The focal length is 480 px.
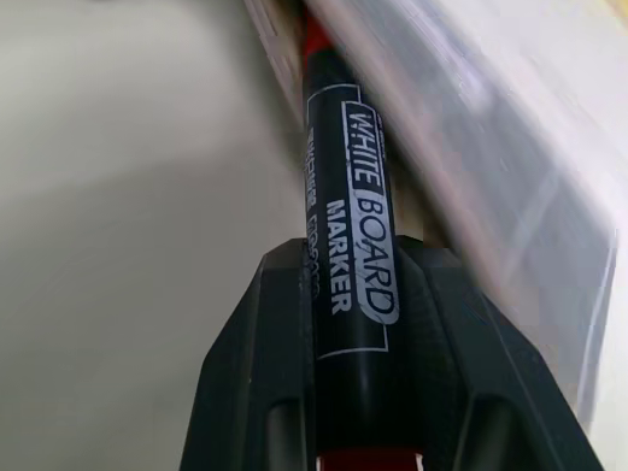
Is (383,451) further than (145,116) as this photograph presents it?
No

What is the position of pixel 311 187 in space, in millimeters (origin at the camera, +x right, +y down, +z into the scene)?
(-1, -10, 100)

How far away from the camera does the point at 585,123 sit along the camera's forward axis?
11.45 inches

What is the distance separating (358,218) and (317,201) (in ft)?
0.033

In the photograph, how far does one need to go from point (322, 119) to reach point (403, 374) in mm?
59

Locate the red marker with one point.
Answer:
(350,289)

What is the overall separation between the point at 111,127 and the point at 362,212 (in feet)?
0.269

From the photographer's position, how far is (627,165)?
0.290m

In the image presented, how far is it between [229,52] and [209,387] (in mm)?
128

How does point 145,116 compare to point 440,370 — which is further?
point 145,116

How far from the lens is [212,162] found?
0.139 metres

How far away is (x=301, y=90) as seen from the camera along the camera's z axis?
123mm

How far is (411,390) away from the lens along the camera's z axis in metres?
0.073

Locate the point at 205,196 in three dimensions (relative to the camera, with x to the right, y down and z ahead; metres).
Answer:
(-0.031, -0.011, 0.133)

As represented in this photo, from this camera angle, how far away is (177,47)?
0.495 ft

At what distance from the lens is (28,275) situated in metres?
0.106

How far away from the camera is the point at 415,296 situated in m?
0.076

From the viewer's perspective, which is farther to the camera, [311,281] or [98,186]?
[98,186]
